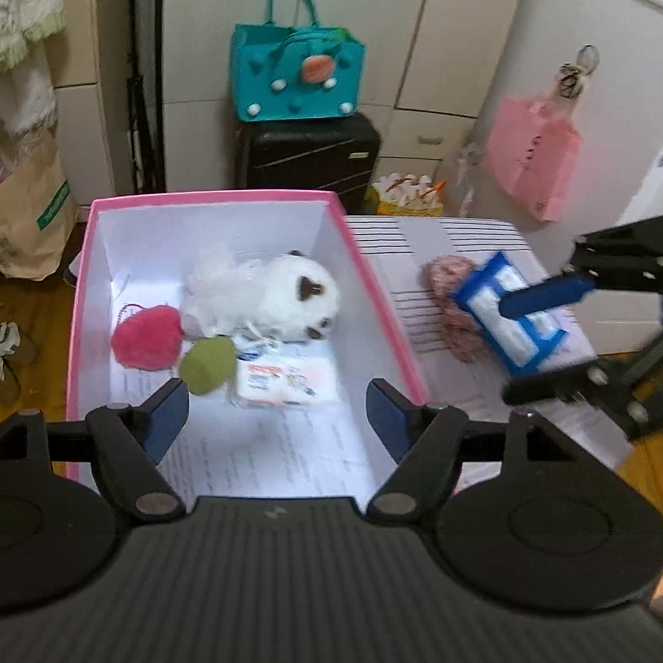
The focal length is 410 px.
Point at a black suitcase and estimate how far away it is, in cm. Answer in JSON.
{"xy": [333, 155], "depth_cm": 94.0}
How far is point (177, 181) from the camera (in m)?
1.15
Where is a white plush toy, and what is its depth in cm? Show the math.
Location: (285, 298)
Edge pixels: (187, 292), (338, 298)
Size in the image = √((338 - 187)² + (298 - 292)²) = 151 px
Actual size ≈ 12.1 cm
Depth = focal length × actual size / size in the image = 410 × 12.1 / 151 = 32.9 cm
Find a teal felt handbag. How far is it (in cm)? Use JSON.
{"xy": [285, 72], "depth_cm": 79.4}
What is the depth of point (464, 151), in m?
1.23
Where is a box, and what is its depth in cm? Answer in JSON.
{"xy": [143, 244], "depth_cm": 34.4}
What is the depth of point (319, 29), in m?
0.83
